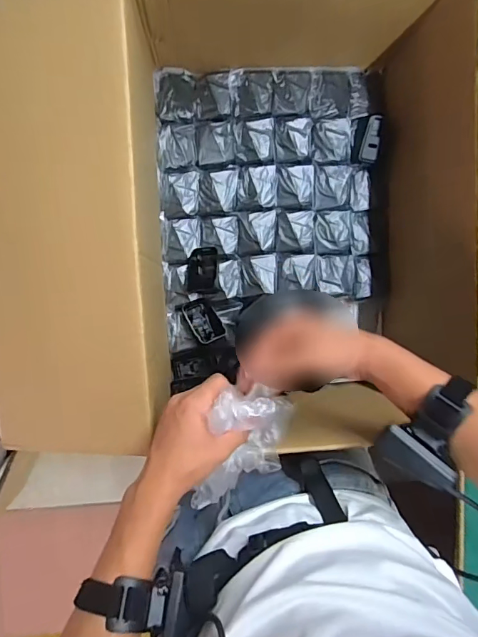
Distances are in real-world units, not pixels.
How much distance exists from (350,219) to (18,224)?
1.549ft

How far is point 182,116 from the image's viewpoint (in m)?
0.653

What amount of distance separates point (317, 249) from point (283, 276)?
0.228 feet

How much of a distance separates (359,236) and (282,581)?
515 mm

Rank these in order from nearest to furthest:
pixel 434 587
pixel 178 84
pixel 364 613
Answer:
pixel 364 613 < pixel 434 587 < pixel 178 84

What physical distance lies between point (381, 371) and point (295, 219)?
0.349 m

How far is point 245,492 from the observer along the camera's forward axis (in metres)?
0.514

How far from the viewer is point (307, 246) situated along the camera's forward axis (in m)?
0.693

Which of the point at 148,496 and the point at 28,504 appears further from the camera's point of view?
the point at 28,504

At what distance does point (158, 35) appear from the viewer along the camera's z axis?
56.0cm

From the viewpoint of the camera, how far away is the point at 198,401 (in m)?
0.425

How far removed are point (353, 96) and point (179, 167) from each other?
0.286 meters

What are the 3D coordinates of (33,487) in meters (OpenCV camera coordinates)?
(-0.597, 0.489, 1.264)

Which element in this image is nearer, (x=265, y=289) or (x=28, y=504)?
(x=265, y=289)

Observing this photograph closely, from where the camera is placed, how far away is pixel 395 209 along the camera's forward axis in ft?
2.182

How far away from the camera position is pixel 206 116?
2.153ft

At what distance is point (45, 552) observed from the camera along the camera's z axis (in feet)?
4.130

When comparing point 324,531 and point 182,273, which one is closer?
point 324,531

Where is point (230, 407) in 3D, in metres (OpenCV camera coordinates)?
(-0.009, 0.085, 0.416)

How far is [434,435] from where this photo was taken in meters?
0.393

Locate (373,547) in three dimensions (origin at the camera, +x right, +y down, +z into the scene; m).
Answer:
(0.116, 0.198, 0.377)

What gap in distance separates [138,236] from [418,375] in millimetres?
304

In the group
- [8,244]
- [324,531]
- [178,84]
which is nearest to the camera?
[324,531]
